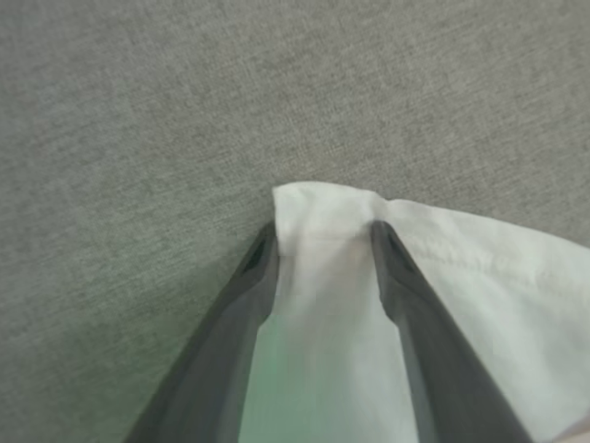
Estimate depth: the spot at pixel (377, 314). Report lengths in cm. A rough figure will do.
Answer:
Approximately 9 centimeters.
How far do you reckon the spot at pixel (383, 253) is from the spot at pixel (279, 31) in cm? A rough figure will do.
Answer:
Approximately 7 centimeters.
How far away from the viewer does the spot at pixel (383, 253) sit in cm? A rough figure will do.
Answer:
Approximately 8 centimeters.
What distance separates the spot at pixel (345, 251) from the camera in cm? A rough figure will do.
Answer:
Approximately 9 centimeters.
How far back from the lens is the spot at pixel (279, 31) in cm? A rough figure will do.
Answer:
Approximately 8 centimeters.
